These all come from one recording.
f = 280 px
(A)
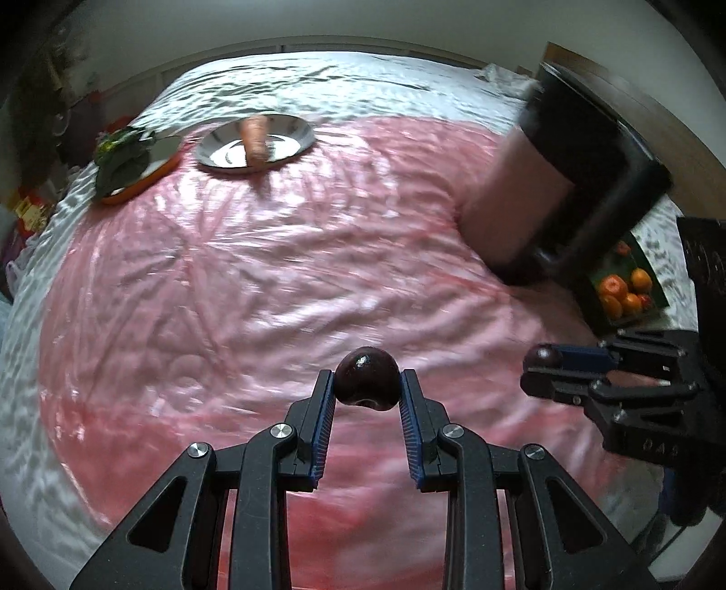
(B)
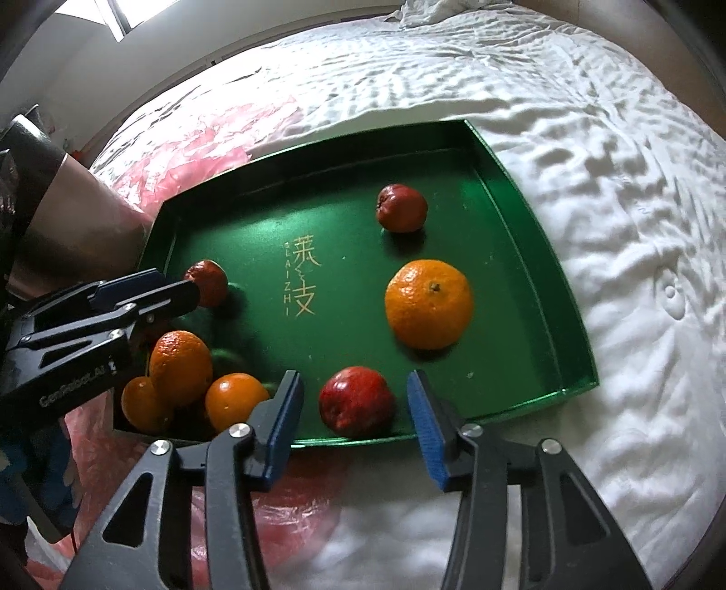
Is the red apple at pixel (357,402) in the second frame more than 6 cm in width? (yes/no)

no

